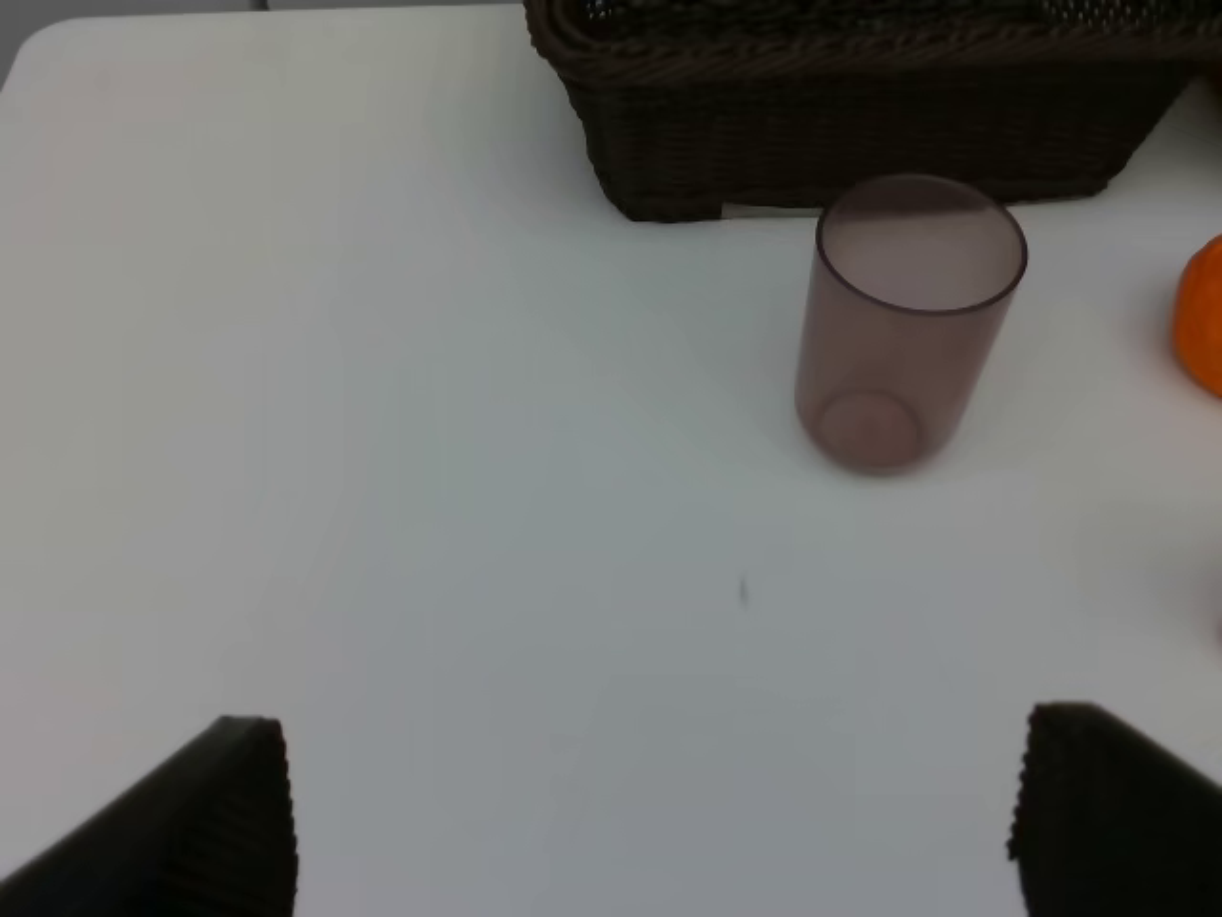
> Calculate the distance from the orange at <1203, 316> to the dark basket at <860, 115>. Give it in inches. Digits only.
6.2
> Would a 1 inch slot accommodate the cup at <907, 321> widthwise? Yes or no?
No
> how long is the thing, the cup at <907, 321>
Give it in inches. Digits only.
4.3
